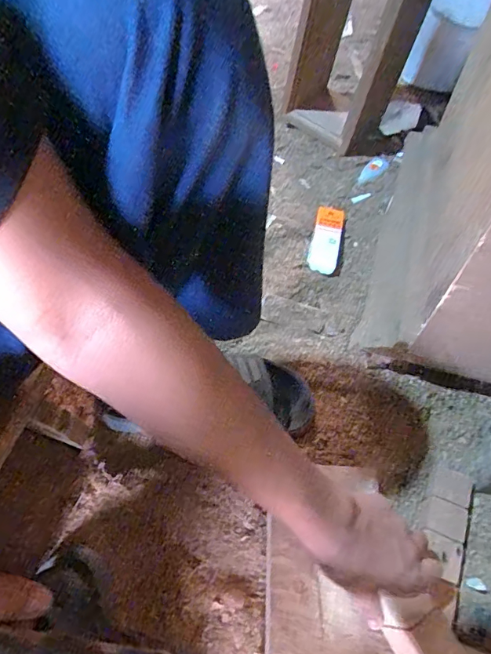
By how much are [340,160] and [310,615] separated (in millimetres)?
687

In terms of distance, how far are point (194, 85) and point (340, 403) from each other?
0.424 m

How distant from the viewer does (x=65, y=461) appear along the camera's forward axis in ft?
1.726

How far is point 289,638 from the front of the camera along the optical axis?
1.334ft

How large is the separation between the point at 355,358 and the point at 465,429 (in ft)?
0.503

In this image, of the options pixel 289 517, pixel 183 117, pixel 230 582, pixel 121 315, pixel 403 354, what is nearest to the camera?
pixel 121 315

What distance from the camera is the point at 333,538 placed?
0.314m

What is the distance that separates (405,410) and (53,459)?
43.1cm

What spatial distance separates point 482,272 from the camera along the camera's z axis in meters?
0.387

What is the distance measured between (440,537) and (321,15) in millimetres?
765

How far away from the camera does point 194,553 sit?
0.489 meters

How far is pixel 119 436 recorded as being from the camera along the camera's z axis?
537mm

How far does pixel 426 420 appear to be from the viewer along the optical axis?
54.7 cm

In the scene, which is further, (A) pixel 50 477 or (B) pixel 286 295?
(B) pixel 286 295

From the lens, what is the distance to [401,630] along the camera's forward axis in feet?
1.231

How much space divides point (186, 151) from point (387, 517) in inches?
12.57

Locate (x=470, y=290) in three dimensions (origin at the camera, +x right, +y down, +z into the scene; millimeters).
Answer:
(207, -33, 408)

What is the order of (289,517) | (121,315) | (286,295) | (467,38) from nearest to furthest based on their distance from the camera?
1. (121,315)
2. (289,517)
3. (286,295)
4. (467,38)

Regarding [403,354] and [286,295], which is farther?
[286,295]

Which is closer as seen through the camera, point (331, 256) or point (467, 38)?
point (331, 256)

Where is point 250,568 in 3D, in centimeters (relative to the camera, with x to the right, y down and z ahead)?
(0.6, 26.2, 48.5)

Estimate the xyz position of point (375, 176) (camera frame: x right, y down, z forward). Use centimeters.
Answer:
(22.2, -25.7, 76.2)

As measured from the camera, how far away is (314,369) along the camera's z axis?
1.934ft
